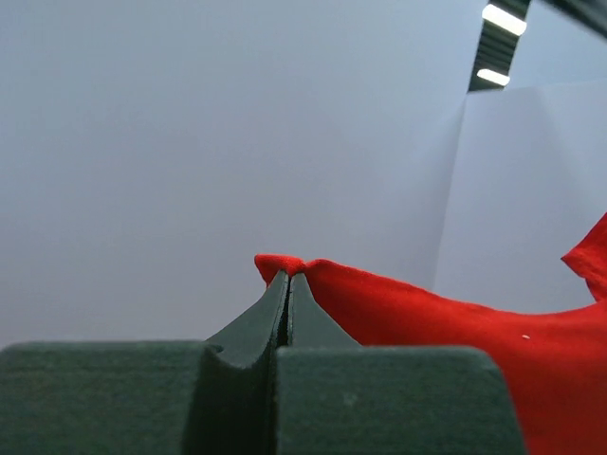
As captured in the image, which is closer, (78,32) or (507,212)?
(78,32)

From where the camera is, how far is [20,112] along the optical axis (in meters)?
0.559

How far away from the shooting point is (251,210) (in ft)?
2.558

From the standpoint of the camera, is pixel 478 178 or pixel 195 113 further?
pixel 478 178

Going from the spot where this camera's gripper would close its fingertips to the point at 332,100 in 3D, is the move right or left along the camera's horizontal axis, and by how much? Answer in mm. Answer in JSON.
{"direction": "right", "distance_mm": 65}

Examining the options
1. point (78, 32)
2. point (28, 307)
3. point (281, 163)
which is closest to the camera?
point (78, 32)

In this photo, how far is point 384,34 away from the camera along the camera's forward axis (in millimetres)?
847

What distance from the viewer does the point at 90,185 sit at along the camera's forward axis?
62.5cm

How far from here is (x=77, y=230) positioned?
2.071 ft

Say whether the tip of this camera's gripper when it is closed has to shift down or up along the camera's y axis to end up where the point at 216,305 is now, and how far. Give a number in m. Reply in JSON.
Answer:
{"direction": "down", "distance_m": 0.139}

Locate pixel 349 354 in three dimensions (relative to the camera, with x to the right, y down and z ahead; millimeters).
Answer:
(4, 11, 33)

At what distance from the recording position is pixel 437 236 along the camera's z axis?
3.572ft

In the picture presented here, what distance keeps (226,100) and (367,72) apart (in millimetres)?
345

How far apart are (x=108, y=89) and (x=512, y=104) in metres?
0.913

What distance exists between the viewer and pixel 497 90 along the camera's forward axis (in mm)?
963

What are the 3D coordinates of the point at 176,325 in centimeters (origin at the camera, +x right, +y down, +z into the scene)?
(-26.5, 19.2, 76.0)

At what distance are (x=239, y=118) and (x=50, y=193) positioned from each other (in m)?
0.350

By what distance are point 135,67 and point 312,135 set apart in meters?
0.363

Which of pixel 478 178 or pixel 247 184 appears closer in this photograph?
pixel 247 184

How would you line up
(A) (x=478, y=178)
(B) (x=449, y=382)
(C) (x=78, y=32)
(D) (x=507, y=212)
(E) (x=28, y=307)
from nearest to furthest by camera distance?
(B) (x=449, y=382), (C) (x=78, y=32), (E) (x=28, y=307), (D) (x=507, y=212), (A) (x=478, y=178)

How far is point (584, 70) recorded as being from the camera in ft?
3.542

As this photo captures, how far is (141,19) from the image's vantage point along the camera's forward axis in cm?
60.8

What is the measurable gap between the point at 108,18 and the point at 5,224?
0.367 m

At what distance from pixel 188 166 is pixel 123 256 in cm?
20.3

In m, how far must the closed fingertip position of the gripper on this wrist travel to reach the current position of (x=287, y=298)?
0.034

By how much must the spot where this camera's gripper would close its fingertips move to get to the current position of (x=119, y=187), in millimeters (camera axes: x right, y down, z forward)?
(-321, -97, 497)

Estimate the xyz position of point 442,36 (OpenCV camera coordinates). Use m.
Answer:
(0.347, -0.497, 0.934)
